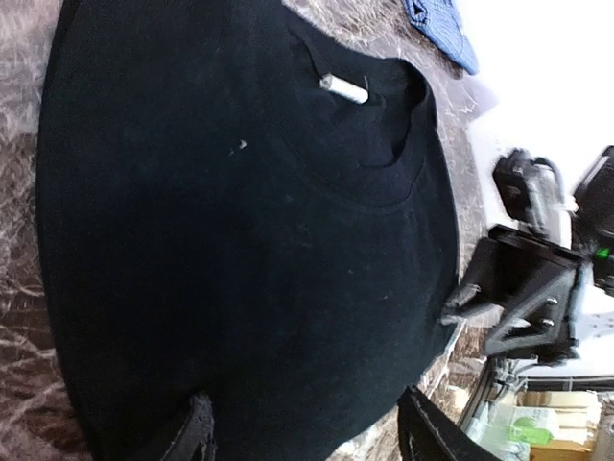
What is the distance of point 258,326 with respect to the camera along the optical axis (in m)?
0.127

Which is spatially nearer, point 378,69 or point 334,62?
point 334,62

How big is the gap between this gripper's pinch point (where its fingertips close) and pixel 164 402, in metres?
0.050

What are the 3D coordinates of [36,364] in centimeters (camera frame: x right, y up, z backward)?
(-7.8, -4.0, -7.1)

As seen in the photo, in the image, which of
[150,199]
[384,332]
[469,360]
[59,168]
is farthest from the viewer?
[469,360]

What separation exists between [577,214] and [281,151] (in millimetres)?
264

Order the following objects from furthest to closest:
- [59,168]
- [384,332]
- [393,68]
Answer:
[393,68] > [384,332] > [59,168]

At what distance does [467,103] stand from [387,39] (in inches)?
12.92

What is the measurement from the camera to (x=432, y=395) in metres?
0.267

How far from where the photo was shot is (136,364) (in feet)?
0.306

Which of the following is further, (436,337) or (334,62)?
(436,337)

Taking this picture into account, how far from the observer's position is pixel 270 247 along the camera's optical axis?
0.440 feet

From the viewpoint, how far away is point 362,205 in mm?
172

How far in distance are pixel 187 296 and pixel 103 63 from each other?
8.8 cm

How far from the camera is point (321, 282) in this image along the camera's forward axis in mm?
152

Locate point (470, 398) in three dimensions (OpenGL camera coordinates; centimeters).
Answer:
(23.1, -22.4, -36.3)

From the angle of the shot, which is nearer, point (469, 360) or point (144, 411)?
point (144, 411)

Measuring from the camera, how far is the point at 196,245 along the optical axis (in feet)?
0.369

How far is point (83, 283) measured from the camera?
8.5 centimetres

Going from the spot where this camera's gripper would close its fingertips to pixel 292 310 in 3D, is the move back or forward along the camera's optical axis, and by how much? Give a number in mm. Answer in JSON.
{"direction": "forward", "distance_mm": 47}

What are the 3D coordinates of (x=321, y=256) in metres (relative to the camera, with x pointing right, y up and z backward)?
(0.011, -0.012, -0.153)

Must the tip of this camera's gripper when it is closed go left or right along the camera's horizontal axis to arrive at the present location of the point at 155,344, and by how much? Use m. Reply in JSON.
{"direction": "left", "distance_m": 0.050}

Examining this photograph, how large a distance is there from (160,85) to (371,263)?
13.6 centimetres

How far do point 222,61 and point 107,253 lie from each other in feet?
0.288

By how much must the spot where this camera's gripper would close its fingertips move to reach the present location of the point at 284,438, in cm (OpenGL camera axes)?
(-0.9, -4.2, -4.0)

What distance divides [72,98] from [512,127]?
0.487m

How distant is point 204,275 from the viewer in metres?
0.114
